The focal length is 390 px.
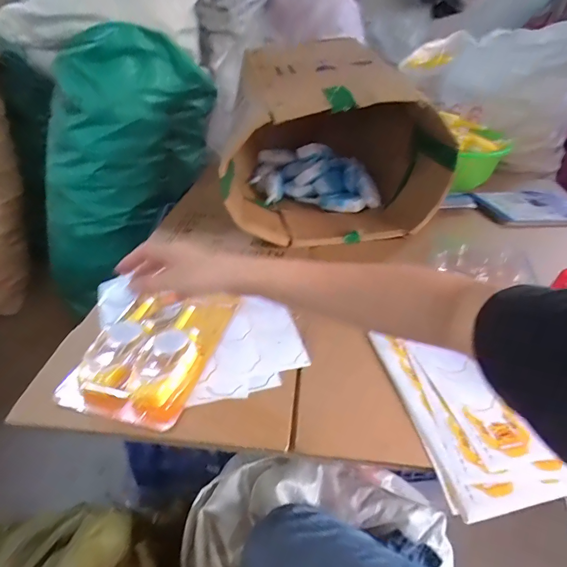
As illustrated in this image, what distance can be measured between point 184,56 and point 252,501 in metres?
0.941

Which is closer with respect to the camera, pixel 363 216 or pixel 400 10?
pixel 363 216

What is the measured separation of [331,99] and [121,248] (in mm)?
653

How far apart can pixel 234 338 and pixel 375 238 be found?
395 millimetres

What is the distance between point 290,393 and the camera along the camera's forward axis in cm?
50.2

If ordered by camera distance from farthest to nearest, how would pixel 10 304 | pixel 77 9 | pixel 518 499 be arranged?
pixel 10 304 → pixel 77 9 → pixel 518 499

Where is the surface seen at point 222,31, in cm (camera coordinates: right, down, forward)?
(-17.9, -74.4, 114.1)

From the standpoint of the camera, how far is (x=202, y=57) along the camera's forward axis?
3.352 feet

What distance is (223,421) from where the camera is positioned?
1.523ft

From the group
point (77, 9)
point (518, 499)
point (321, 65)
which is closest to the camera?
point (518, 499)

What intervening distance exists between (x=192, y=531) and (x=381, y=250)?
23.45 inches

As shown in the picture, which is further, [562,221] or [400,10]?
[400,10]

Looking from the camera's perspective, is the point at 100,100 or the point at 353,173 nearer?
the point at 100,100

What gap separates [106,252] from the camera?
39.19 inches

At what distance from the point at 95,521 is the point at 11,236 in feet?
3.526

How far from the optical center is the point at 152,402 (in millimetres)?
477

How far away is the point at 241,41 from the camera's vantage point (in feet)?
3.905

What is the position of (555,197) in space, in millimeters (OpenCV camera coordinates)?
(719, -227, 1024)

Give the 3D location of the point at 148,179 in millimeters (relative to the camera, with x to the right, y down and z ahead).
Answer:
(-340, -262, 972)

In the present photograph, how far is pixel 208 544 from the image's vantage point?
53.6cm

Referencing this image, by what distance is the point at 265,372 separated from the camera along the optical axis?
1.713 feet

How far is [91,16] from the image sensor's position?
819 mm

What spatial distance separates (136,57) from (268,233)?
18.80 inches
